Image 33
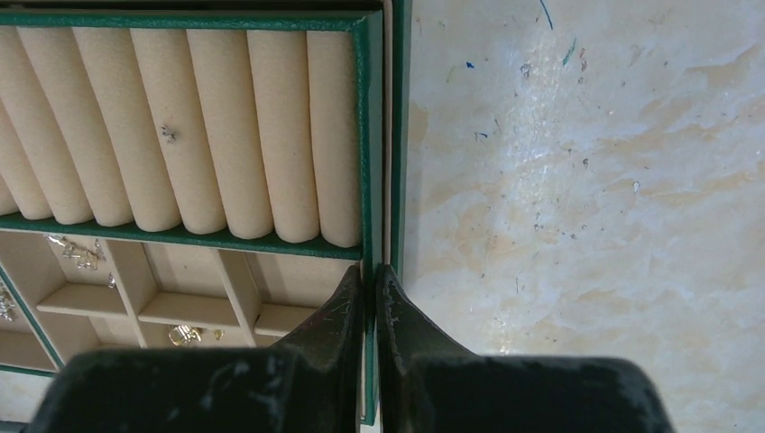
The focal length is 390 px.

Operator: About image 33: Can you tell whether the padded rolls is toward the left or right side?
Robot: left
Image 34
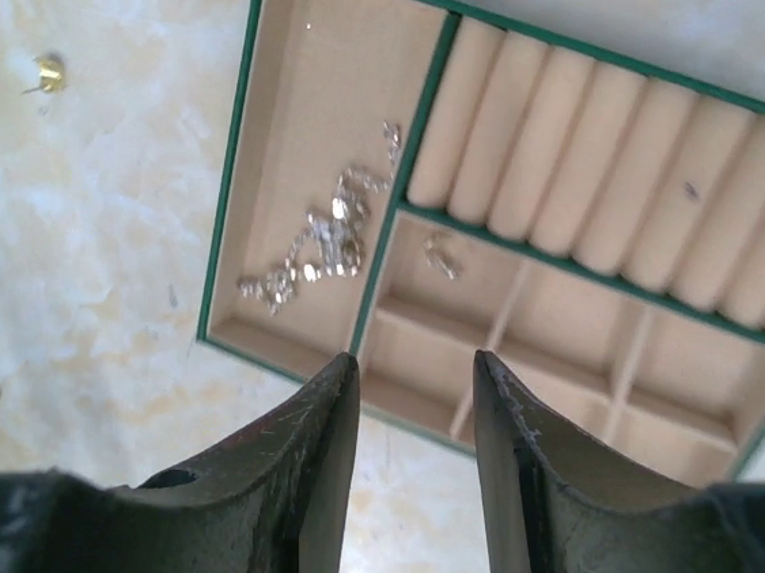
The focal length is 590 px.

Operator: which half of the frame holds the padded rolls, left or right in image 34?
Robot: right
